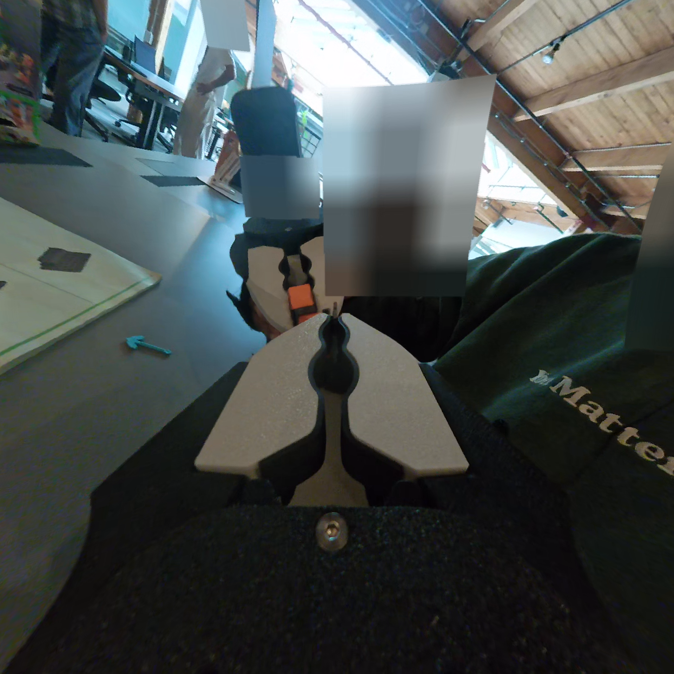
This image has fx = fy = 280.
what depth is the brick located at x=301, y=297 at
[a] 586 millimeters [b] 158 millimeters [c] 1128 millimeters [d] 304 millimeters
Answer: [b] 158 millimeters
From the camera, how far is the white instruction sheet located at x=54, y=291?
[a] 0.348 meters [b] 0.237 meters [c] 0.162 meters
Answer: [b] 0.237 meters
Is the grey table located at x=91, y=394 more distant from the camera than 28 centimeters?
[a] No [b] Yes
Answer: [a] No
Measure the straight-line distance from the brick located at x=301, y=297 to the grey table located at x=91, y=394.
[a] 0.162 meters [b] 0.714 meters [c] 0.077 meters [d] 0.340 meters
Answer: [a] 0.162 meters
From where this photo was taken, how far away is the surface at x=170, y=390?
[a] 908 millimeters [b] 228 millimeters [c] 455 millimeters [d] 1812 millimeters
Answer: [b] 228 millimeters
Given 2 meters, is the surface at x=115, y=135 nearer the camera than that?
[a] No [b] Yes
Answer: [a] No
